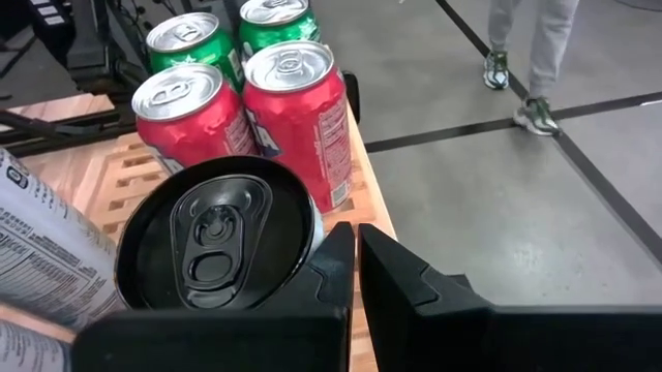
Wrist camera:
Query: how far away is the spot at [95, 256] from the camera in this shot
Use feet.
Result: That's 0.6 ft.
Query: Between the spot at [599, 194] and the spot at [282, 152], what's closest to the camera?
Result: The spot at [282, 152] is closest.
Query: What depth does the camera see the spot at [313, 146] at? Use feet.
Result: The spot at [313, 146] sits about 0.7 ft away.
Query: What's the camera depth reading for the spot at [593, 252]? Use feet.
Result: 4.2 ft from the camera.
